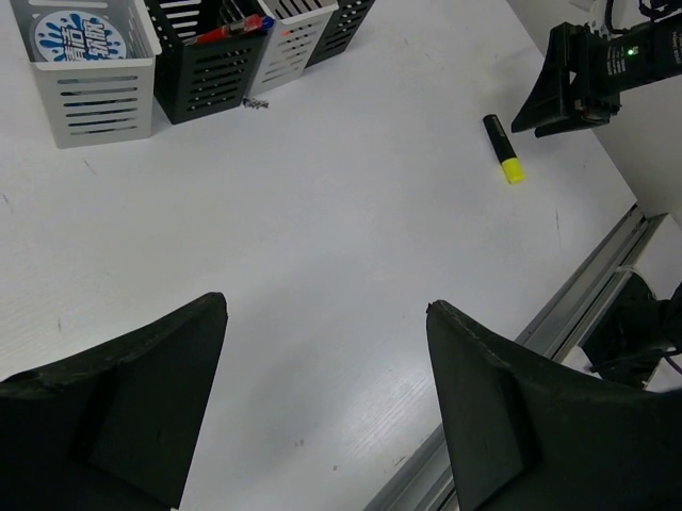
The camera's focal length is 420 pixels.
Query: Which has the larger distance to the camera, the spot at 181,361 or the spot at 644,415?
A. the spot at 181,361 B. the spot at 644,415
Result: A. the spot at 181,361
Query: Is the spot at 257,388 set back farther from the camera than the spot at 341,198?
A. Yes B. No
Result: B. No
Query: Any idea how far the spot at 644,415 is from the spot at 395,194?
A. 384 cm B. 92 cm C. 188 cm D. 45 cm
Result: D. 45 cm
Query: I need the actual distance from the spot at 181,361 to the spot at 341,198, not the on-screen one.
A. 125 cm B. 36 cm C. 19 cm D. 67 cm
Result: B. 36 cm
